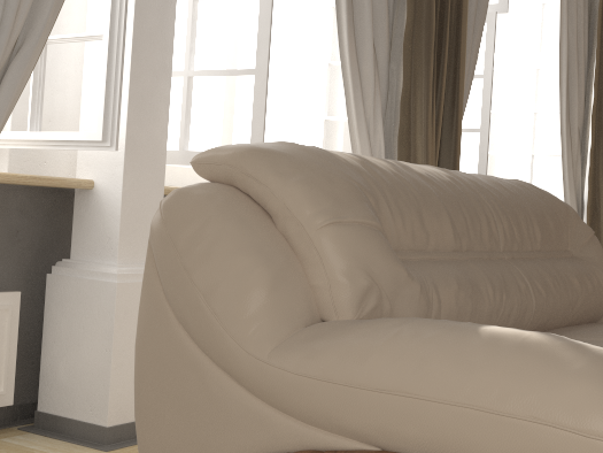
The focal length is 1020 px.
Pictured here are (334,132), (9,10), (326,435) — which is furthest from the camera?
(334,132)

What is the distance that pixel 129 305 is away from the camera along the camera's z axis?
10.2 ft

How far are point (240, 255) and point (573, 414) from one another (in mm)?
711

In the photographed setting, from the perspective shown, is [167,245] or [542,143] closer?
[167,245]

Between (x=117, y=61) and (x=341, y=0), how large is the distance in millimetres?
1014

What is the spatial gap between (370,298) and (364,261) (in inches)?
2.9

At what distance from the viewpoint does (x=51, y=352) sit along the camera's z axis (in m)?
3.21

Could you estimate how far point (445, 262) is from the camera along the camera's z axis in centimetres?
240

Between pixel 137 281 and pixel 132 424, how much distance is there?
17.5 inches

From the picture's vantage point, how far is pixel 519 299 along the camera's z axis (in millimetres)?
2613

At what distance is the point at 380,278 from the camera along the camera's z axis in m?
2.04

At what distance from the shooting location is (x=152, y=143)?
323cm

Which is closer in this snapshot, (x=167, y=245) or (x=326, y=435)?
(x=326, y=435)

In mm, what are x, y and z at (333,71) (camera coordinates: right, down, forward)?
(159, -764, 5014)

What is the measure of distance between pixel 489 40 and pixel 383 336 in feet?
11.6

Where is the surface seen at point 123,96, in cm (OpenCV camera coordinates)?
(-55, -40, 314)

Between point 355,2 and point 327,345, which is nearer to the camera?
point 327,345

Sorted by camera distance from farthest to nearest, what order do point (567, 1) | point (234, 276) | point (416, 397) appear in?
point (567, 1)
point (234, 276)
point (416, 397)

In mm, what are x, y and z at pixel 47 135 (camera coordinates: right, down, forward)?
(-731, -263, 2910)

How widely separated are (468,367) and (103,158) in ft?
5.84

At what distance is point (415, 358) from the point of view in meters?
1.75

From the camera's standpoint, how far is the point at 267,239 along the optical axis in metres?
2.03

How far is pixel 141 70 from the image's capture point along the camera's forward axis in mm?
3168
